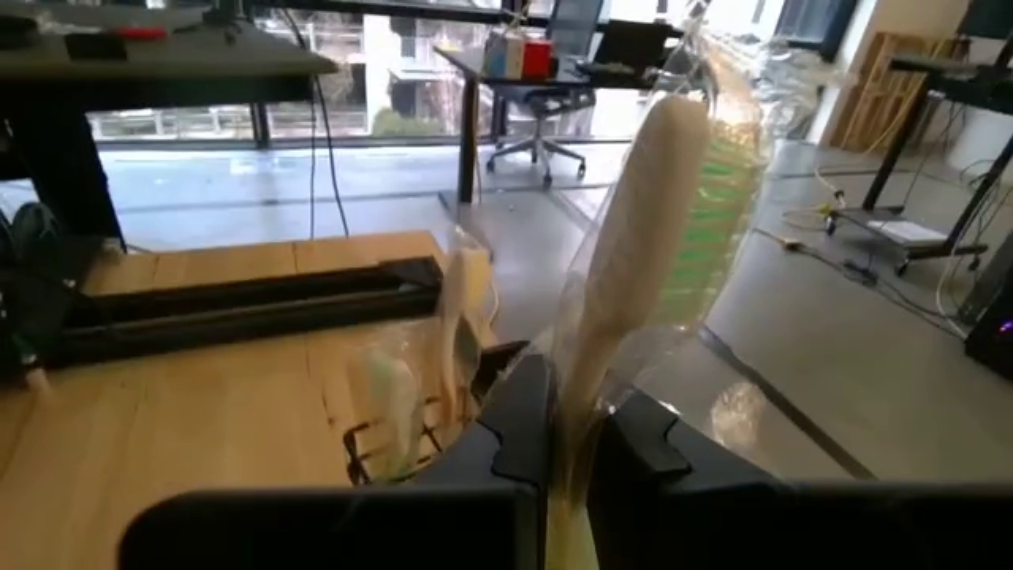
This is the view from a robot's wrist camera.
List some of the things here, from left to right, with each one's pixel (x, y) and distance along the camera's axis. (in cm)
1. black desk: [46, 95], 62.0 cm
2. black metal rail: [119, 326], 43.5 cm
3. black desk: [469, 62], 213.7 cm
4. computer monitor: [640, 46], 237.2 cm
5. wooden pallet: [876, 106], 447.2 cm
6. black desk: [978, 86], 239.2 cm

